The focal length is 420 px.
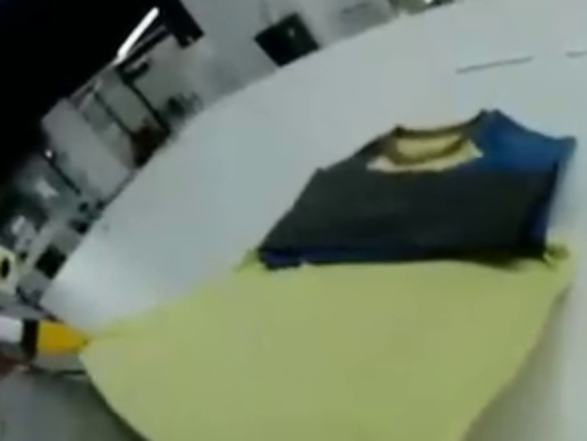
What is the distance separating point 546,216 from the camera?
0.261 metres

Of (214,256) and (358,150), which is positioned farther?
(214,256)

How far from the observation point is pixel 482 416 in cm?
18.9

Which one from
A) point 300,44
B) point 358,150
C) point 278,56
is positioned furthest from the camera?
point 300,44

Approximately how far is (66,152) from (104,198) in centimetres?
102.1

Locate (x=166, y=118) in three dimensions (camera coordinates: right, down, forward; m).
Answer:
(-2.229, -1.807, 7.000)

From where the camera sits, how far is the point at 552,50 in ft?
1.640

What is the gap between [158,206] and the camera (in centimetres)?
108.7

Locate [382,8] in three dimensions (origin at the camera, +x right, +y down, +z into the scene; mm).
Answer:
(589, -1750, 3106)

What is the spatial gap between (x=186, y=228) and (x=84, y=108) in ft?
21.978

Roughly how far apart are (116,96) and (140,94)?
0.423 metres

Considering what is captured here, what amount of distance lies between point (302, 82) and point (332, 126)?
0.520 m

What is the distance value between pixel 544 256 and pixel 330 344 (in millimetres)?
149

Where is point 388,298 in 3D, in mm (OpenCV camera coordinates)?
(60, 50, 263)

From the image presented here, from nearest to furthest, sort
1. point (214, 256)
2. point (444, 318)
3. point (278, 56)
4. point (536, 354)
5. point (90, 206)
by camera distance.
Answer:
point (536, 354)
point (444, 318)
point (214, 256)
point (278, 56)
point (90, 206)

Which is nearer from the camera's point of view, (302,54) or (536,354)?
(536,354)

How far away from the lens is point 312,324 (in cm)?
27.5

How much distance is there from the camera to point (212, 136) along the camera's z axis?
1345mm

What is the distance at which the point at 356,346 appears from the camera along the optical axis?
242mm

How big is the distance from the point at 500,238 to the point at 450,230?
0.135ft

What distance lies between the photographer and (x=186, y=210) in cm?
86.9

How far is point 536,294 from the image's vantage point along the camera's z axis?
216mm

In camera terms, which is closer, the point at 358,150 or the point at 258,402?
the point at 258,402
